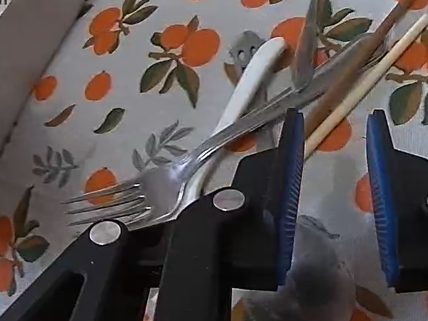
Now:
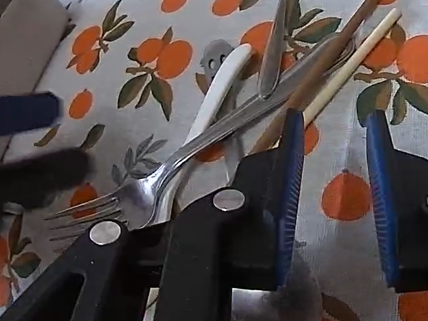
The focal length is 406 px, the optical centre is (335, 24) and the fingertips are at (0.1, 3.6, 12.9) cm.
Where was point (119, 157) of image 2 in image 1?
[140, 143]
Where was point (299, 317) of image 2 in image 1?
[325, 309]
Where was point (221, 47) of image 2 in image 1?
[251, 38]
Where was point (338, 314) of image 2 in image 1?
[369, 305]
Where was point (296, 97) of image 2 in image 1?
[330, 93]
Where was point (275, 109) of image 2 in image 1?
[307, 104]
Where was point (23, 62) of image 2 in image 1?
[38, 38]
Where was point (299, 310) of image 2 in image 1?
[324, 302]
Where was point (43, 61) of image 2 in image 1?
[57, 39]
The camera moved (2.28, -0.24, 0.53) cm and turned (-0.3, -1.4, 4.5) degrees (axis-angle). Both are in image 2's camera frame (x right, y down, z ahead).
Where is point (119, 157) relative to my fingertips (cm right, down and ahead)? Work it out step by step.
Same point in image 1: (140, 143)
Lens distortion: too large to triangulate
Estimated depth ~ 18.1 cm
Right of the camera ~ -11.2 cm
Down from the camera ~ 6.9 cm
From the fingertips = (right, down, depth) - fingertips = (-11.2, 6.9, 18.1) - (0.1, 3.6, 12.9) = (-11.3, 3.3, 5.2) cm
Between the fingers? no
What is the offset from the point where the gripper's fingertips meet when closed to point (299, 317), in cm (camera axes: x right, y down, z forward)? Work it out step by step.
Same point in image 1: (325, 309)
Lens distortion: too large to triangulate
Estimated depth ~ 11.9 cm
Right of the camera ~ -1.3 cm
Down from the camera ~ 10.7 cm
From the fingertips = (right, down, depth) - fingertips = (-1.3, 10.7, 11.9) - (0.1, 3.6, 12.9) = (-1.4, 7.1, -1.0) cm
Between the fingers? no
